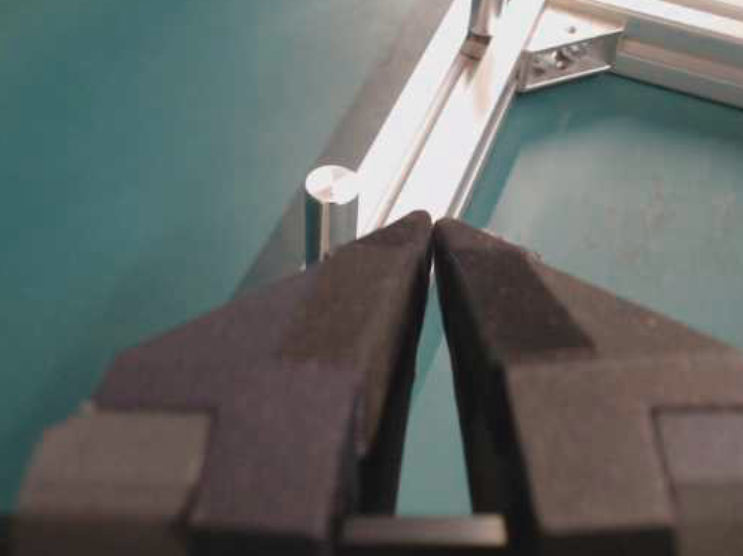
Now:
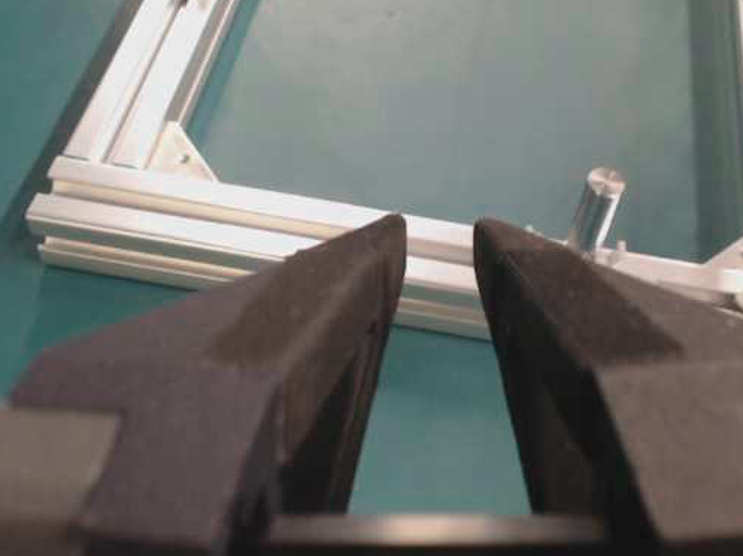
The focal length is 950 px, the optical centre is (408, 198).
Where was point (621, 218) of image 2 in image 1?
out of view
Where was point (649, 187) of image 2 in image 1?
out of view
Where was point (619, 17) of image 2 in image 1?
out of view
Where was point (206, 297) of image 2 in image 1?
on the gripper
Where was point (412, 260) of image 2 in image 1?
out of view
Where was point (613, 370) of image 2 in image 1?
on the gripper
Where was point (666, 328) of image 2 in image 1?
on the gripper
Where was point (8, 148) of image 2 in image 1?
out of view
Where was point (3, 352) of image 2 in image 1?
out of view
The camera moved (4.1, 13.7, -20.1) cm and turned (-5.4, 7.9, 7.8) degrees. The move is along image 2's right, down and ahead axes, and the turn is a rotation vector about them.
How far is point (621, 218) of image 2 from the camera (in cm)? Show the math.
Match in image 1: out of view, so can't triangulate
Estimated depth ≈ 39.8 cm
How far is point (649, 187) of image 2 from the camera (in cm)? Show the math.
Match in image 1: out of view, so can't triangulate
Estimated depth ≈ 41.1 cm
